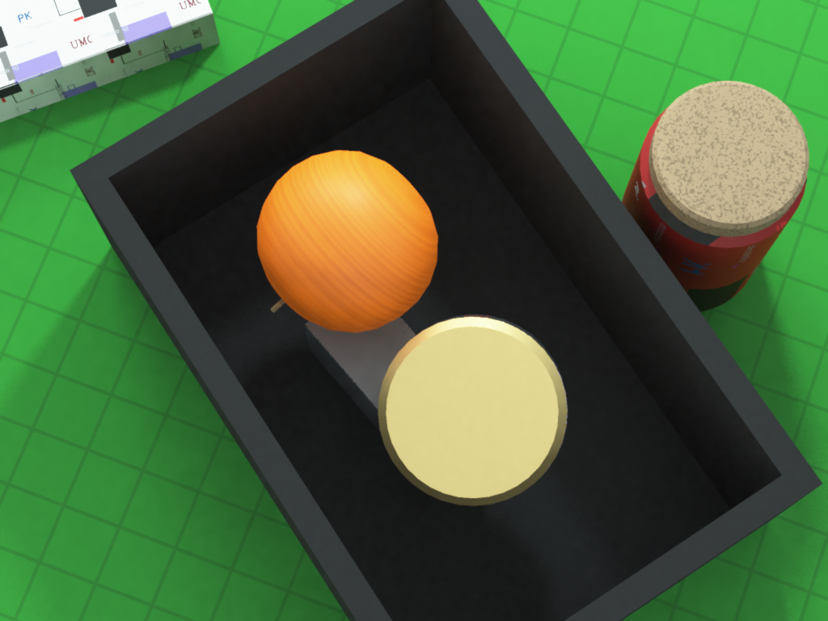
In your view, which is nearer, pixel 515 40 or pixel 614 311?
pixel 614 311

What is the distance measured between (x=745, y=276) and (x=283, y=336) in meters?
0.232

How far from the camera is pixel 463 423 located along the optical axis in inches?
31.59

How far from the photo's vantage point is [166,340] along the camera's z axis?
913 mm

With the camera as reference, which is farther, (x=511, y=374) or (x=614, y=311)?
(x=614, y=311)

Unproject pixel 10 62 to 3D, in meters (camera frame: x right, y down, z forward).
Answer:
(-0.204, -0.125, 0.908)

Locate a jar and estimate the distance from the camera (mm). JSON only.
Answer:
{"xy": [718, 185], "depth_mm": 786}

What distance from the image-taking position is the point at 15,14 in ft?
3.000

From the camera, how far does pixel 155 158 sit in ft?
2.692

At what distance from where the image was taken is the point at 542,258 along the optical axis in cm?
92.2

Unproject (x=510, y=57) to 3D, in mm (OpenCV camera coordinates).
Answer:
(44, -116, 824)

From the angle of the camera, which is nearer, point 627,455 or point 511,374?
point 511,374

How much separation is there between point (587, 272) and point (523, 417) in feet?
0.358

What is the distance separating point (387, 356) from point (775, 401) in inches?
7.99

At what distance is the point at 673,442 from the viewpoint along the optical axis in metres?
0.898

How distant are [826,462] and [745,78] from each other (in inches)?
8.20

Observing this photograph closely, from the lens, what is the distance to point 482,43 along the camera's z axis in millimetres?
825

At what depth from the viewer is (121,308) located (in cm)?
91.7
